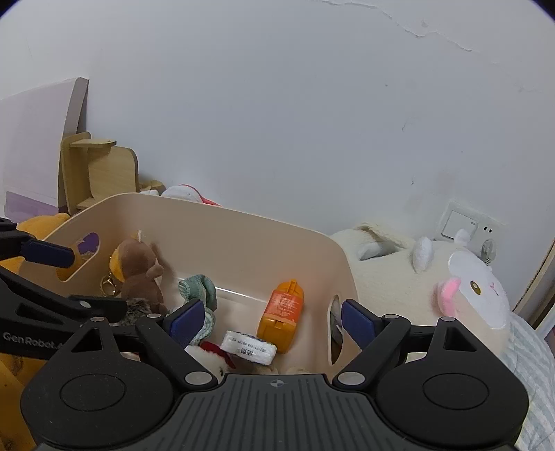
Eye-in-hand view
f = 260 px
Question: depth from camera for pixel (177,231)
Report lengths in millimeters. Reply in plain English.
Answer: 313 millimetres, roughly.

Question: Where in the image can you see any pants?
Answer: No pants in view, so I can't say.

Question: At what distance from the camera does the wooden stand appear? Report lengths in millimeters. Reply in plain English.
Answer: It's 442 millimetres away.

